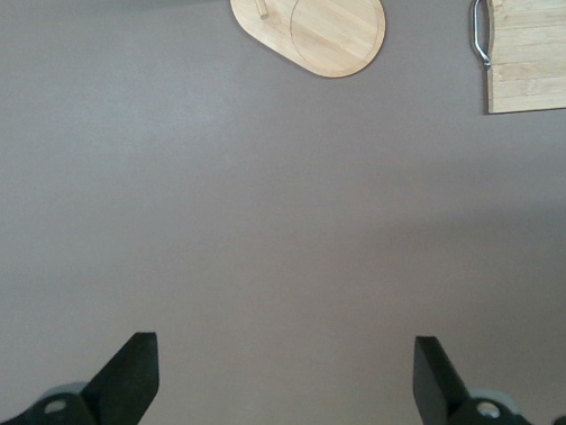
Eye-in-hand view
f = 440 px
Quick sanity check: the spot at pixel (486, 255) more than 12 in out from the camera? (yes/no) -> yes
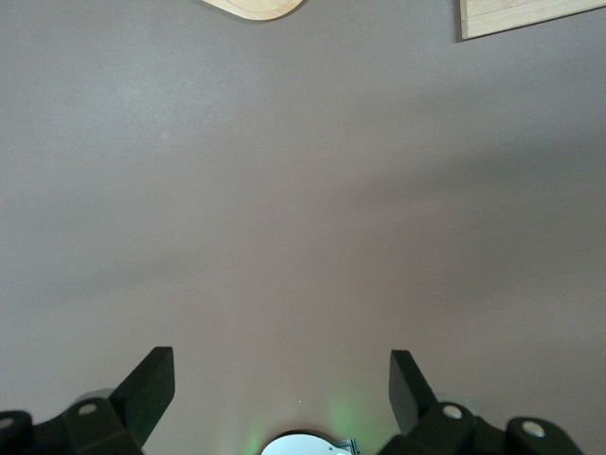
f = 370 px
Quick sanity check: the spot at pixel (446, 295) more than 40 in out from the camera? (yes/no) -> no
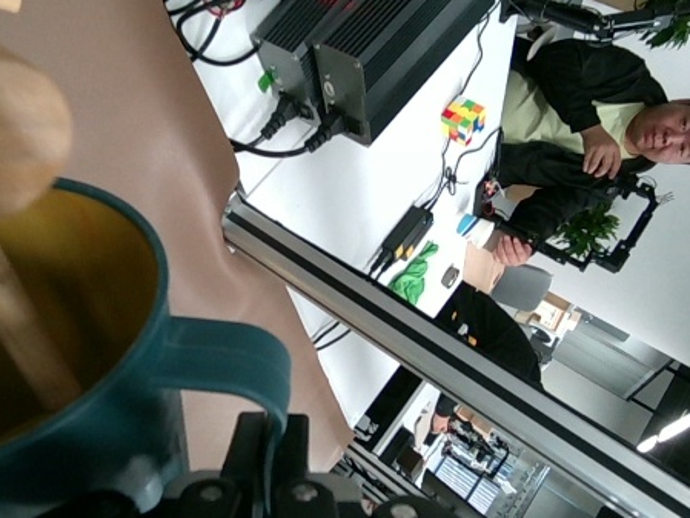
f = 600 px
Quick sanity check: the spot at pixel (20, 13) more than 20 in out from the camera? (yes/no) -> no
